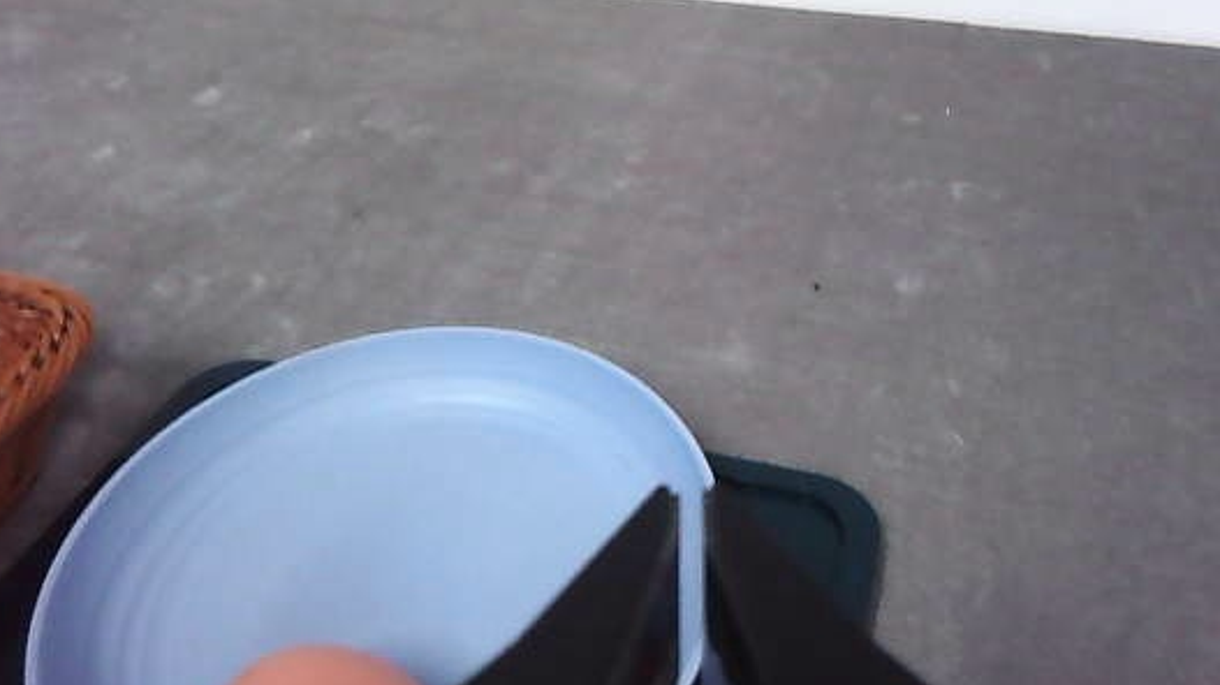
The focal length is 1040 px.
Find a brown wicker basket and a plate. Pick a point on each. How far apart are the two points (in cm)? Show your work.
Brown wicker basket: pixel (5, 336), depth ≈ 37.1 cm
Plate: pixel (397, 494), depth ≈ 36.1 cm
Offset across the image ≈ 15.0 cm
Depth offset = 37.1 - 36.1 = 1.0 cm
Straight-line distance = √(offset across the image² + depth offset²) = √(15.0² + 1.0²) = 15.0 cm
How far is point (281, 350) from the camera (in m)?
0.435
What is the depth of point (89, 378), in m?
0.424
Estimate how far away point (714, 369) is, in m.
0.421
